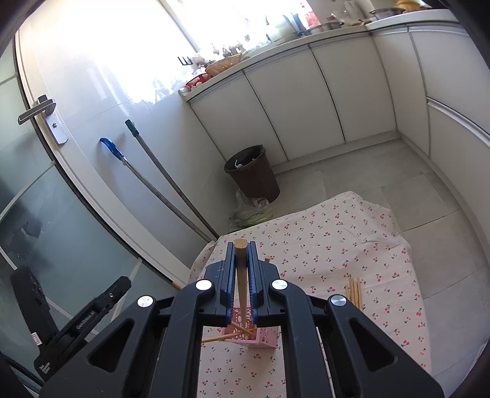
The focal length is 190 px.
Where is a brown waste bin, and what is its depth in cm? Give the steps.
Pixel: (254, 177)
Edges: (236, 183), (272, 170)
Apparent size = sqrt((272 - 236)^2 + (183 - 170)^2) = 38 px
Physical size: about 21.0 cm
Depth = focal length * physical size / apparent size = 190 * 21.0 / 38 = 105.0 cm
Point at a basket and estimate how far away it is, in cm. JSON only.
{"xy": [218, 66], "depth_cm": 93.2}
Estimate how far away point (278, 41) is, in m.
0.980
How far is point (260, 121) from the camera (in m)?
1.041
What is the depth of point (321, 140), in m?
1.044
